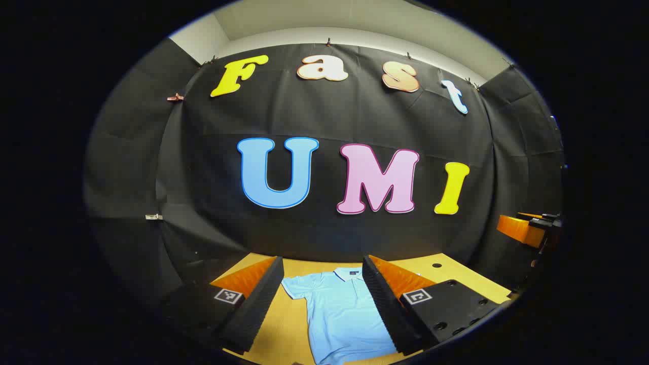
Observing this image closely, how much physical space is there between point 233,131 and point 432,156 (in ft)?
2.942

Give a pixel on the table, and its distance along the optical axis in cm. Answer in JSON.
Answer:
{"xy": [445, 271], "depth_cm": 51.4}

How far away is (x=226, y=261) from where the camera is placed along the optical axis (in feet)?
2.129

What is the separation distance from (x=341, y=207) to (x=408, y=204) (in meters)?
0.301

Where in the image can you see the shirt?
(339, 314)

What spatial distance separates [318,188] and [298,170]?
0.109 m

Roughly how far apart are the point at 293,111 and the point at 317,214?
19.21 inches

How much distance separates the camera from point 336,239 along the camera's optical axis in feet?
2.224

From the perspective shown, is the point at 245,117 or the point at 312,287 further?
the point at 245,117

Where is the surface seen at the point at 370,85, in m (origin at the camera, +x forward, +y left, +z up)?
(0.618, -0.202, 0.537)

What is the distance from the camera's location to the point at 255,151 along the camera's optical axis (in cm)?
59.9

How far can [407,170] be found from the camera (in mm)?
642

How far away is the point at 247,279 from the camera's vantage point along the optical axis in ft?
0.304

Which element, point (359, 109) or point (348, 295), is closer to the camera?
point (348, 295)

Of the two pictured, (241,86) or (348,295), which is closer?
(348,295)

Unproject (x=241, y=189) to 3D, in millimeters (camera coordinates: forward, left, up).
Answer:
(616, 359, -17)

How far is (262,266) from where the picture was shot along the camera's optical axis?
12.1cm

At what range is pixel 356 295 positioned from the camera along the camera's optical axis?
453mm

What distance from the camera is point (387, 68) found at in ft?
2.038
